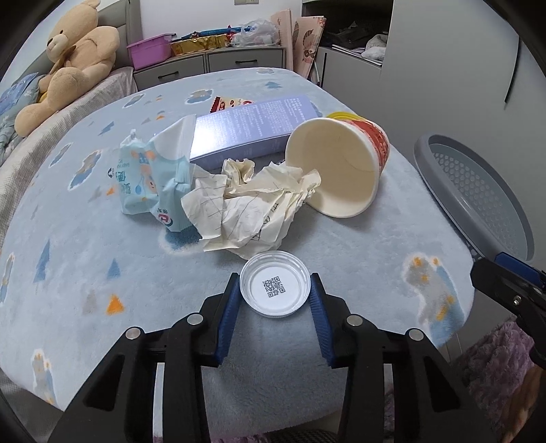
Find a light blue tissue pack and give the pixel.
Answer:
(150, 177)

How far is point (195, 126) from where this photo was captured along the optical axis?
0.100 meters

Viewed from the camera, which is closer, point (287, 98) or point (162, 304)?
point (162, 304)

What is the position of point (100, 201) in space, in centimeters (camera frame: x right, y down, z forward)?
(-18.5, -3.4, 16.5)

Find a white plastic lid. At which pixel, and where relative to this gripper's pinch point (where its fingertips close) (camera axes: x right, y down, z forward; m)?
(273, 285), offset (0.000, -0.003, -0.008)

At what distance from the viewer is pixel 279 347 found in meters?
0.105

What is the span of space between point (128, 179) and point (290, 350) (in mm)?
153

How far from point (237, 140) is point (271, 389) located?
0.577 ft

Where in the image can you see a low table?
[85, 239]

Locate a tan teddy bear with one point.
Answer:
(73, 58)

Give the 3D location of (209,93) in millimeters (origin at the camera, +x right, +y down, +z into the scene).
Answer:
(-125, -270, 327)

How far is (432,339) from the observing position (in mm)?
101

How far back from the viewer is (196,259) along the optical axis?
0.134 m

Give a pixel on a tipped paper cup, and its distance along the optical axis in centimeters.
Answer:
[338,167], 13.4 centimeters

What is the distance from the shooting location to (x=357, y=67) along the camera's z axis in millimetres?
672

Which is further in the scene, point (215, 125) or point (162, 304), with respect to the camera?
point (215, 125)

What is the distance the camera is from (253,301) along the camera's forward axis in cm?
11.6

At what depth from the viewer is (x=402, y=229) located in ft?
0.502

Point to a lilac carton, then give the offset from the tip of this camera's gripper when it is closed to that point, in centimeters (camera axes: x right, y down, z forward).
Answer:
[246,130], offset (-2.3, -12.1, 2.9)

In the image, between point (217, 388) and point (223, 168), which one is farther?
point (223, 168)

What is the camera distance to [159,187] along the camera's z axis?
0.105m

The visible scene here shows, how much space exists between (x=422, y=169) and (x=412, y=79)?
1.849 ft

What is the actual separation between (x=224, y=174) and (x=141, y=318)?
0.368ft
